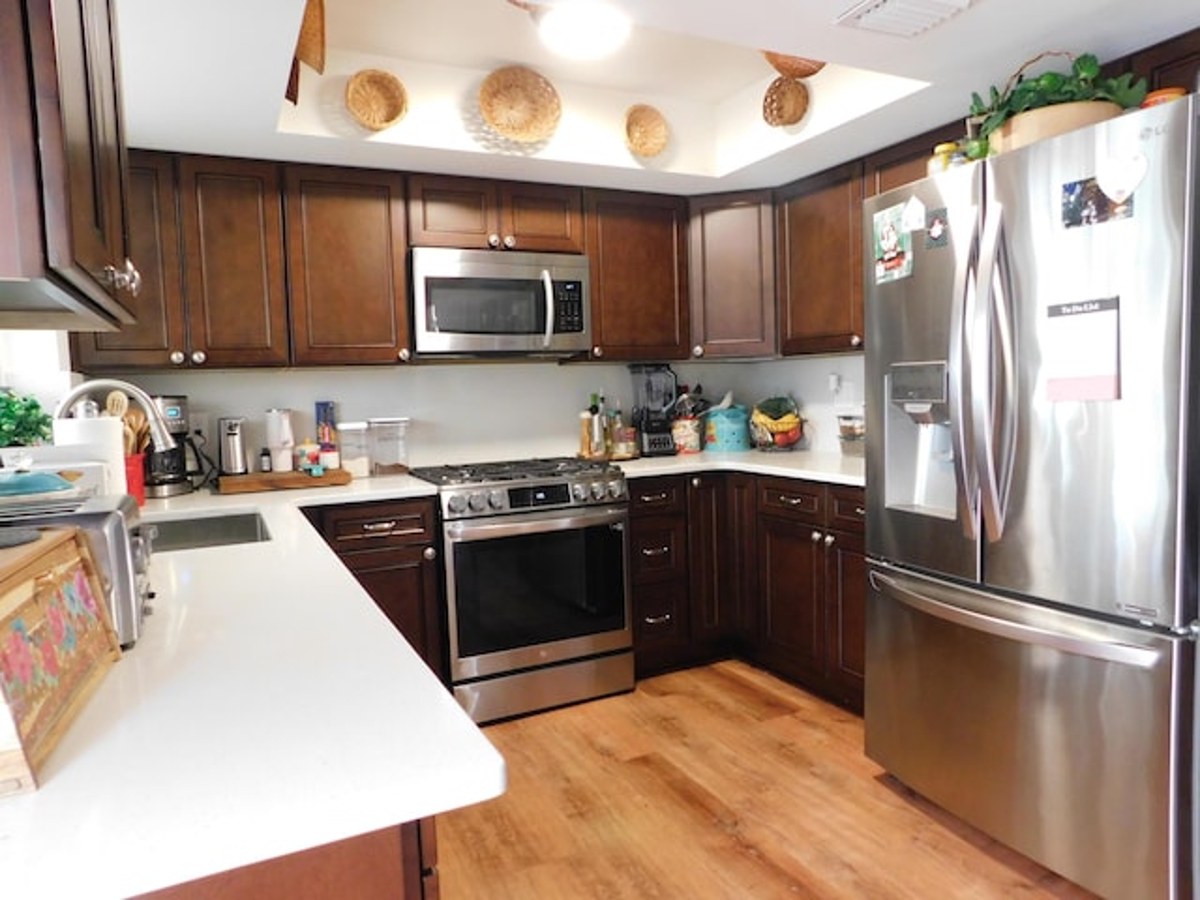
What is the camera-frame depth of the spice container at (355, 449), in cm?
321.9
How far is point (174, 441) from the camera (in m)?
2.81
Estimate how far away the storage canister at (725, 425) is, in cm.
370.9
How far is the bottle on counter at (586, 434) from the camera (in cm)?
361.1
